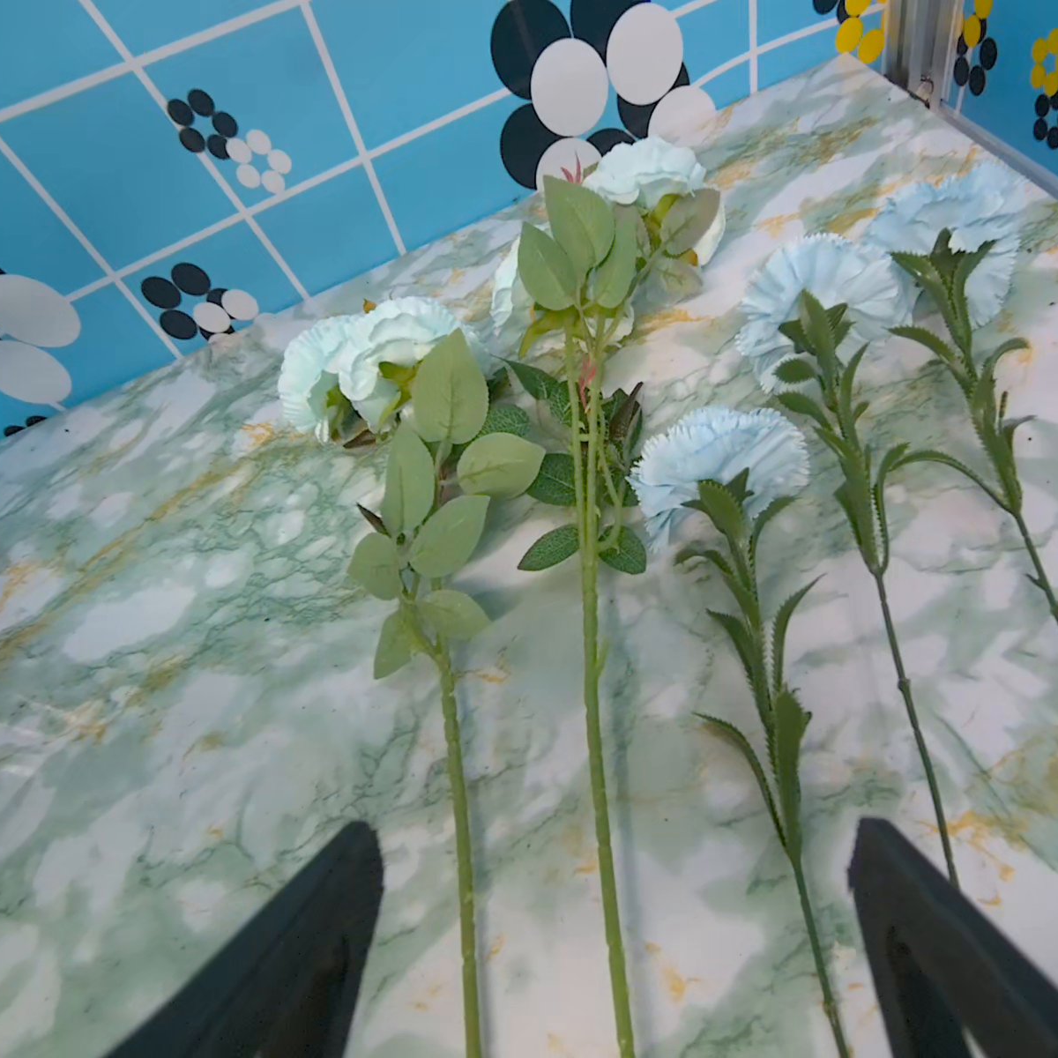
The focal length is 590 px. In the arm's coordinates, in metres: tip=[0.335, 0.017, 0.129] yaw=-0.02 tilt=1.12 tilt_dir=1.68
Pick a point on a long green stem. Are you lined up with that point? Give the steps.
Long green stem: at (1039, 578)
Going straight down, the gripper lands at: (702, 923)
Gap right in the image ≈ 0.133 m
Gap up in the image ≈ 0.098 m
Image right, in the arm's axes = (cos(yaw), sin(yaw)) = (cos(-0.02), sin(-0.02)) = (1.000, -0.020)
Image up, in the arm's axes = (-sin(yaw), cos(yaw)) = (0.020, 1.000)
Move = gap right × image right + gap up × image up = 0.133 × (1.000, -0.020) + 0.098 × (0.020, 1.000) = (0.135, 0.095) m
New position = tip + move = (0.335, 0.017) + (0.135, 0.095) = (0.470, 0.112) m
Length of the move = √(0.135² + 0.095²) = 0.165 m
Lined up (within 0.02 m)? 0.165 ≥ 0.02, so no
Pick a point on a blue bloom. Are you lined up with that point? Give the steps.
Blue bloom: at (722, 443)
Going straight down, the gripper lands at: (702, 923)
Gap right in the image ≈ 0.028 m
Gap up in the image ≈ 0.136 m
Image right, in the arm's axes = (cos(yaw), sin(yaw)) = (cos(-0.02), sin(-0.02)) = (1.000, -0.020)
Image up, in the arm's axes = (-sin(yaw), cos(yaw)) = (0.020, 1.000)
Move = gap right × image right + gap up × image up = 0.028 × (1.000, -0.020) + 0.136 × (0.020, 1.000) = (0.031, 0.135) m
New position = tip + move = (0.335, 0.017) + (0.031, 0.135) = (0.366, 0.152) m
Length of the move = √(0.031² + 0.135²) = 0.139 m
Lined up (within 0.02 m)? 0.139 ≥ 0.02, so no
